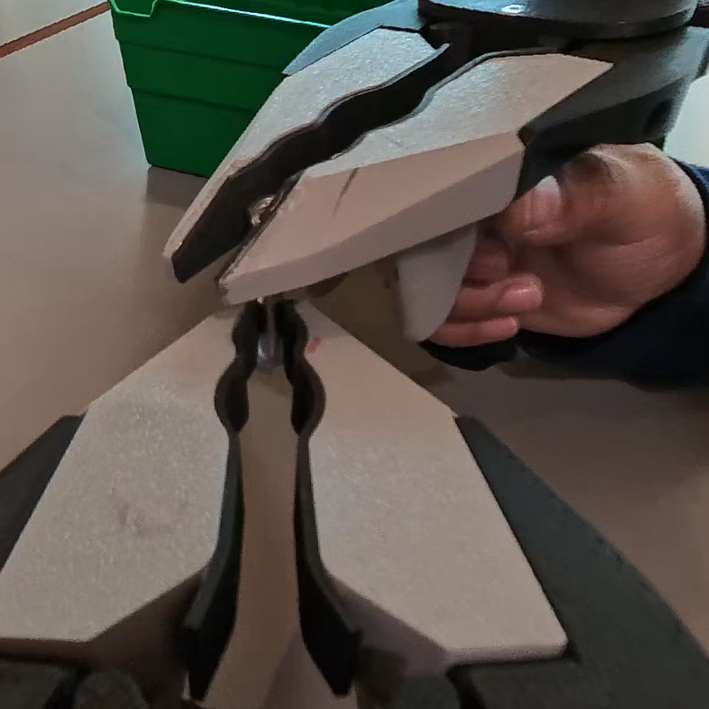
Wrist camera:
Can you tell how far the spot at [240, 2] is from the camera, in cm?
46.1 cm
Can you tell how far the spot at [44, 487] is from the camera, in cm?
7.7 cm
Can you tell how far the spot at [289, 433] is from the camera, in cm?
24.5 cm
Can you tell how far the spot at [2, 656] is from the camera, in cm?
5.9 cm
